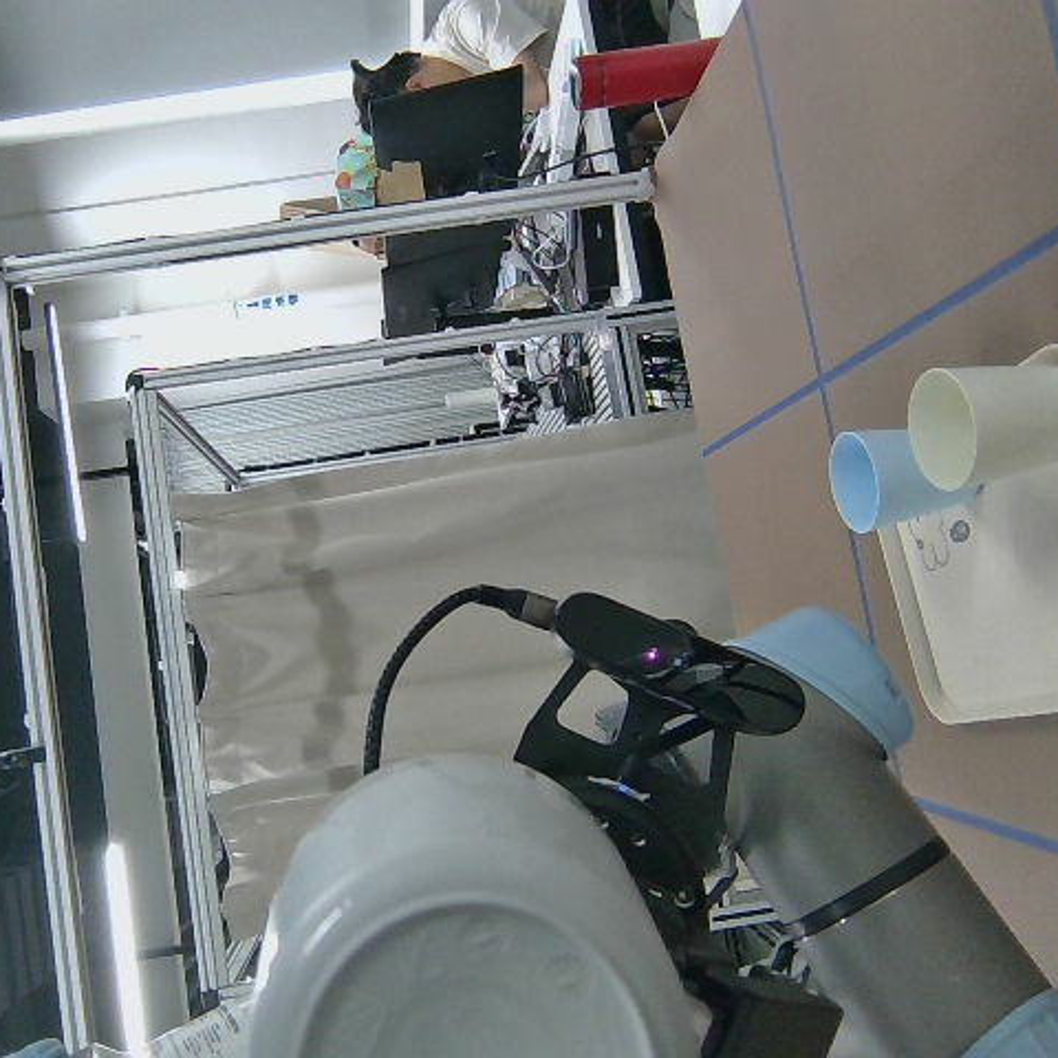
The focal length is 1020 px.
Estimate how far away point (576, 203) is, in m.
1.40
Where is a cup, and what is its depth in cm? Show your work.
Location: (880, 483)
Opposite edges: (885, 431), (911, 515)
Apparent size = √((911 - 885)² + (515 - 431)²) = 88 px
Physical size ≈ 6.2 cm
Depth = focal length · physical size / apparent size = 1020 · 6.2 / 88 = 71.9 cm
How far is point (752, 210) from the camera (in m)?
1.09
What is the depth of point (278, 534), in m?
1.95
